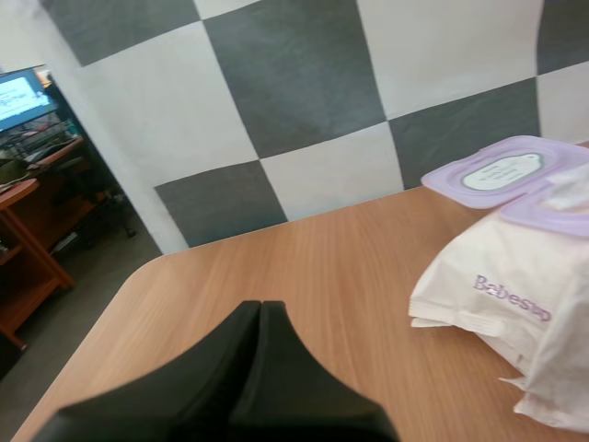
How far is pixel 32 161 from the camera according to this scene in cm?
257.6

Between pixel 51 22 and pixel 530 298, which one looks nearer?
pixel 530 298

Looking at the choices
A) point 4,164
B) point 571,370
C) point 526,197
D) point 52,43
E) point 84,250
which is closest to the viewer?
point 571,370

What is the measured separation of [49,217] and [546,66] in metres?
3.22

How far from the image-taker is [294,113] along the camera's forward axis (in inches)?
15.59

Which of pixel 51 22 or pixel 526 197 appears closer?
pixel 526 197

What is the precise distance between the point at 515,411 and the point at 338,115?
1.012ft

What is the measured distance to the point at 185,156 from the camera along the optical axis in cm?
44.0

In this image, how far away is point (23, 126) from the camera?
2956 mm

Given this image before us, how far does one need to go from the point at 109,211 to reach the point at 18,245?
119.2 cm

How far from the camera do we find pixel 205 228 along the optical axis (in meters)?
0.50

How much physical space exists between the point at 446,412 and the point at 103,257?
272.2 centimetres

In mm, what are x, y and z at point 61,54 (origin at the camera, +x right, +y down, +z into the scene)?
(-265, -183, 391)

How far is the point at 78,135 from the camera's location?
3006 millimetres

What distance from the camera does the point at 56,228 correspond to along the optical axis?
275.8 centimetres

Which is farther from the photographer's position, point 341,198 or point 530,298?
point 341,198

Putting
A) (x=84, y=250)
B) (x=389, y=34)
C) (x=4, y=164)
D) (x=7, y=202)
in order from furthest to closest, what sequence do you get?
(x=84, y=250) → (x=4, y=164) → (x=7, y=202) → (x=389, y=34)

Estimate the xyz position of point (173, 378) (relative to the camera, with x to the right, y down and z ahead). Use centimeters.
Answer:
(-2.4, 3.0, 6.8)

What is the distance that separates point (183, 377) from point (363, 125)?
0.37 m

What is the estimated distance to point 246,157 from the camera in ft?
1.41

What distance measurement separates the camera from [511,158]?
27.8 cm

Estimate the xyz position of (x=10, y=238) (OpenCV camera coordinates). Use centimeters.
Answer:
(-165.1, 10.0, 201.4)

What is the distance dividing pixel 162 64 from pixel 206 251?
0.23m
